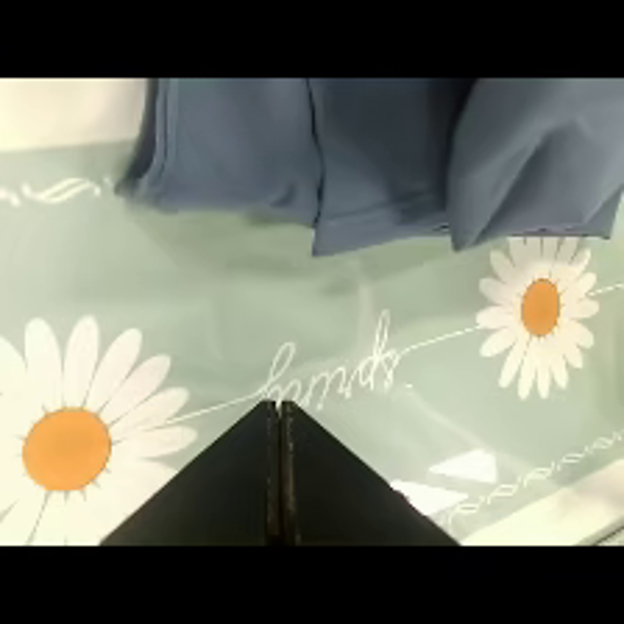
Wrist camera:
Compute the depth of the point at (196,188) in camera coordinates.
The range from the camera to the point at (196,188) is 0.321 m.
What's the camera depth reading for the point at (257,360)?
By my estimate, the point at (257,360) is 0.344 m from the camera.
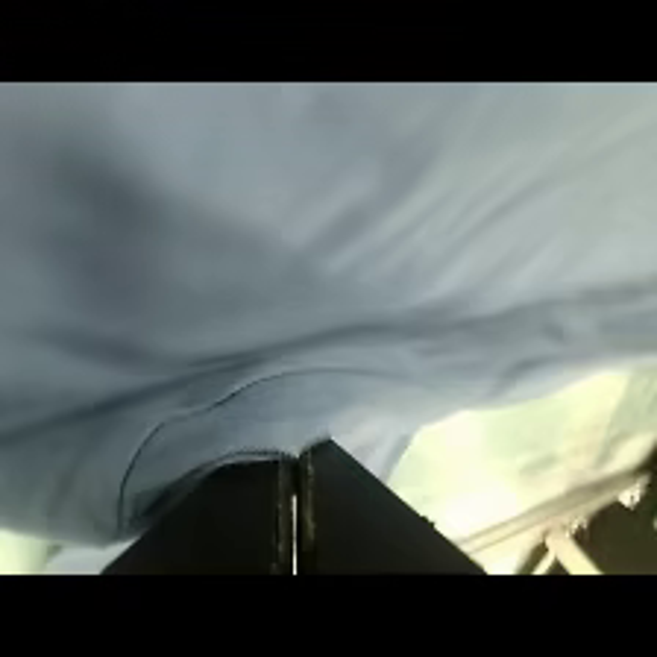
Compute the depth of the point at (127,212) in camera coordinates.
The range from the camera to the point at (127,212) is 0.168 m.
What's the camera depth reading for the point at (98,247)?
By my estimate, the point at (98,247) is 0.168 m from the camera.
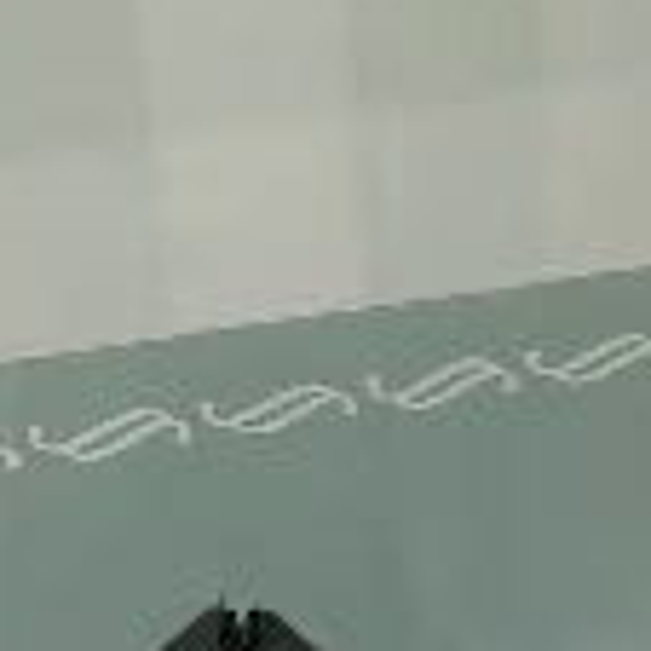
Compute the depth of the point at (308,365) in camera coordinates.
The range from the camera to the point at (308,365) is 0.287 m.
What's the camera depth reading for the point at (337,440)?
By my estimate, the point at (337,440) is 0.292 m from the camera.
